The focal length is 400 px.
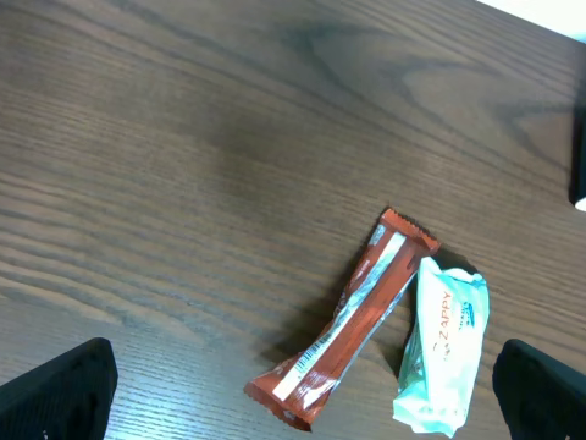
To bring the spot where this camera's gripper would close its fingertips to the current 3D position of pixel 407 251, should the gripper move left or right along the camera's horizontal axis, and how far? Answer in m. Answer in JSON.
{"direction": "right", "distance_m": 0.083}

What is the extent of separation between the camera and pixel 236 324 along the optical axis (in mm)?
290

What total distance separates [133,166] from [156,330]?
0.119 meters

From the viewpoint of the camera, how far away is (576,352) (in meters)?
0.330

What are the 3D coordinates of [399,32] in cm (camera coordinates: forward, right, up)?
(34.5, 9.4, 16.5)

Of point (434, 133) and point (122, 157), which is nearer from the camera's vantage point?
point (122, 157)

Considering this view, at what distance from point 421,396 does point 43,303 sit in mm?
261

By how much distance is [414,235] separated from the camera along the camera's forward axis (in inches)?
12.17

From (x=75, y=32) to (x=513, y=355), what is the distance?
1.140ft

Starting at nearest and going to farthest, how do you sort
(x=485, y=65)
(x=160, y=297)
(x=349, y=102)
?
(x=160, y=297)
(x=349, y=102)
(x=485, y=65)

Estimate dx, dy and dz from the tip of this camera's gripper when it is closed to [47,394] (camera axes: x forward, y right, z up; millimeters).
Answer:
(-22, -47, 2)

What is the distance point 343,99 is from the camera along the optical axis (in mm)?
328

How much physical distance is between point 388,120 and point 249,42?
0.131m

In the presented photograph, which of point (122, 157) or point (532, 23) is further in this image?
point (532, 23)

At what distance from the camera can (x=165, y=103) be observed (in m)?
0.304

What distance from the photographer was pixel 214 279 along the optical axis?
0.292 m

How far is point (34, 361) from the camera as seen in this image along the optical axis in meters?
0.266

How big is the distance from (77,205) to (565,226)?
402 mm

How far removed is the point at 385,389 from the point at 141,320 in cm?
18.8

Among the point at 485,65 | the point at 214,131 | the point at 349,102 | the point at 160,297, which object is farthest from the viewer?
the point at 485,65

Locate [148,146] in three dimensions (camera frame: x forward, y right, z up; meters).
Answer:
(0.298, -0.107, 0.055)

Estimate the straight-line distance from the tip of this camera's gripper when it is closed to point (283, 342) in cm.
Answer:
20.6

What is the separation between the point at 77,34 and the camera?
11.84 inches

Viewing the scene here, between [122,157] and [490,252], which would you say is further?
[490,252]

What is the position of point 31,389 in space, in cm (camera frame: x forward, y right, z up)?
(7.0, -4.6, -2.9)

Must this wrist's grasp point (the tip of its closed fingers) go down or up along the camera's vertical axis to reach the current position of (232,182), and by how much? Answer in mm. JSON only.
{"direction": "up", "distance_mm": 62}

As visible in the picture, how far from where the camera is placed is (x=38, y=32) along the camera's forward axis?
11.67 inches
